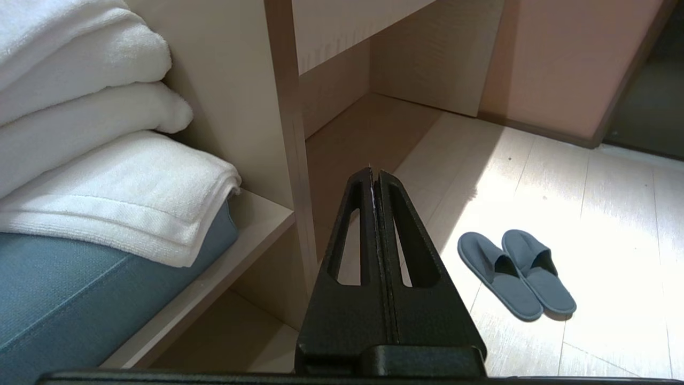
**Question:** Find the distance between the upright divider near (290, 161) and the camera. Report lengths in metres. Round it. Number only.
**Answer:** 0.42

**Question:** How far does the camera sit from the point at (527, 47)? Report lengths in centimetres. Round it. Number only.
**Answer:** 127

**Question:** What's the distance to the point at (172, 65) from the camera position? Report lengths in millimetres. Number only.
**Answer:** 420

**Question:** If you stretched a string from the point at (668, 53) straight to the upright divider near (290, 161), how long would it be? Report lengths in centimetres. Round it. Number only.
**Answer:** 137

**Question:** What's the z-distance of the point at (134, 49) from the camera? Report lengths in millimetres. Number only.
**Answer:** 370

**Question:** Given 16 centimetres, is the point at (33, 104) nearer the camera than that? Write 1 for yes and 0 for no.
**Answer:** 0

